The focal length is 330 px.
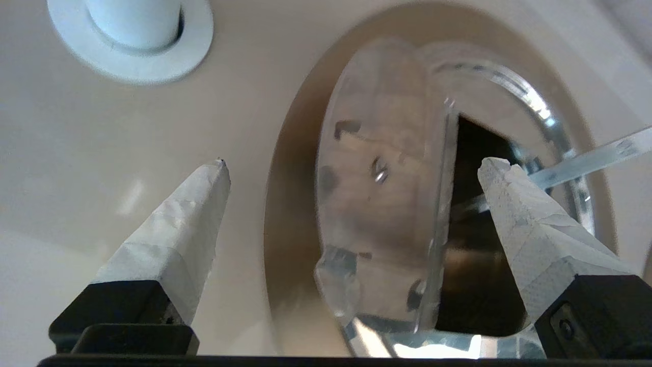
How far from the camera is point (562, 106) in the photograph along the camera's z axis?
0.274 meters

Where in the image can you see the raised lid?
(382, 204)

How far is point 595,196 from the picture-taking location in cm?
28.4

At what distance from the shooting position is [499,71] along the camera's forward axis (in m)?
0.246

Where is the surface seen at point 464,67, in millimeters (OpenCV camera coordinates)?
(97, -85, 231)

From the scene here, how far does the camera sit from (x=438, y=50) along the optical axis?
0.220 metres

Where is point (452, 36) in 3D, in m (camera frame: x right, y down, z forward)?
(0.087, -0.104, 0.226)

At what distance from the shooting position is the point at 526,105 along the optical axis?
259 mm

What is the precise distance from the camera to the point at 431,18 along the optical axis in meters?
0.217

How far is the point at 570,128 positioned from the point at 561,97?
27 mm

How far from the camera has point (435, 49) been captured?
21.9 cm

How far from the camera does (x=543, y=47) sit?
10.97 inches
